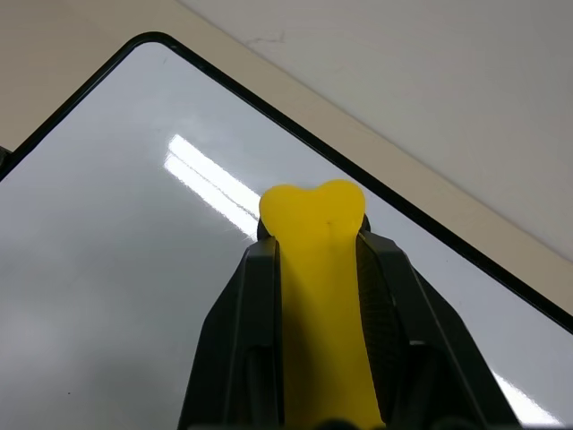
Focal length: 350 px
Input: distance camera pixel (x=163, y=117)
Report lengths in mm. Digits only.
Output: 127
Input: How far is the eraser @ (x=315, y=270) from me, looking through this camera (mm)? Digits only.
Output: 98
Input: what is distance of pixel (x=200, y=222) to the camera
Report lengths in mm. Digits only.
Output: 121
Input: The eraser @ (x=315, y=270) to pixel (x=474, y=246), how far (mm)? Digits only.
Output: 62
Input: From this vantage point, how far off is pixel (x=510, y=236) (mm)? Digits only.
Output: 126
